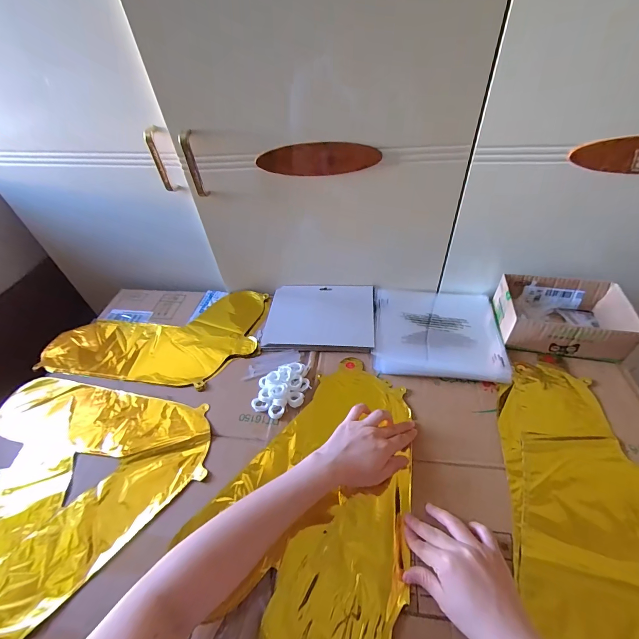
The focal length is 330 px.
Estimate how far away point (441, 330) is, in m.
0.602
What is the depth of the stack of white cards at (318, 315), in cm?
63.7
